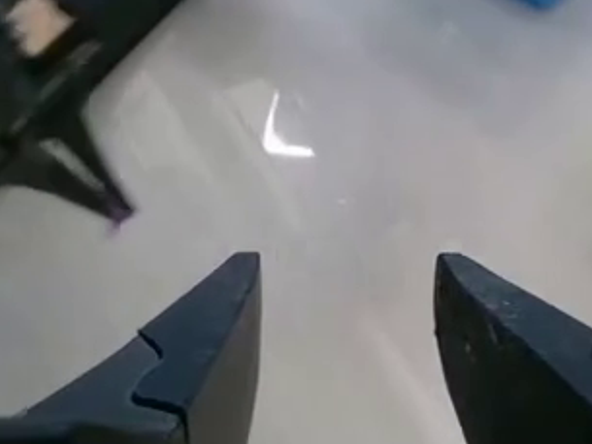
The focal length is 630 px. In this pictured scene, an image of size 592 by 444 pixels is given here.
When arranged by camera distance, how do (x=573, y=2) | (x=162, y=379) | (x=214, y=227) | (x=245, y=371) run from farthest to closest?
(x=214, y=227), (x=573, y=2), (x=245, y=371), (x=162, y=379)

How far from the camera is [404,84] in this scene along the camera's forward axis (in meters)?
0.47

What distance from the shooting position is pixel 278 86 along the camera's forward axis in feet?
1.70

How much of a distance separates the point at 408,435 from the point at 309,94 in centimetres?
26.4

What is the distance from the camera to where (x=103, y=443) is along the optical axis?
40 mm

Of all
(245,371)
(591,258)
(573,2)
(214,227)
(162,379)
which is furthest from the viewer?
(214,227)

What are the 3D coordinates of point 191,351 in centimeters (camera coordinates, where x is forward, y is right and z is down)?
(7.2, -1.2, 1.4)

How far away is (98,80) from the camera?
623mm

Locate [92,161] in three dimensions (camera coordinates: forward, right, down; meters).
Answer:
(0.337, -0.108, -0.032)

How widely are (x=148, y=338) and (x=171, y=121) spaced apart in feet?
1.67

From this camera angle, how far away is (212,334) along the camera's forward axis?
76 mm

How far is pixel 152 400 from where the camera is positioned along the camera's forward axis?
0.203 ft

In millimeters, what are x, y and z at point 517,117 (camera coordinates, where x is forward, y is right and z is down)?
(423, 150, -71)

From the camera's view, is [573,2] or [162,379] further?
[573,2]

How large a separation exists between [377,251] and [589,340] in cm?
37.0

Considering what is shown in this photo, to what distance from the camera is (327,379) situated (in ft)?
1.44

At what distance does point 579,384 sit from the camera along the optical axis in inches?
2.59

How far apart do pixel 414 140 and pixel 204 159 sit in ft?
0.60

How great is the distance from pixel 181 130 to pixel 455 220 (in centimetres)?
25.7

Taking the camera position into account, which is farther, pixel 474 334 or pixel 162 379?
pixel 474 334

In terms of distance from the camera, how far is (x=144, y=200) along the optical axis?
0.56 meters

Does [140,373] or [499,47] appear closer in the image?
[140,373]

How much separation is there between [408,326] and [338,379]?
0.198ft
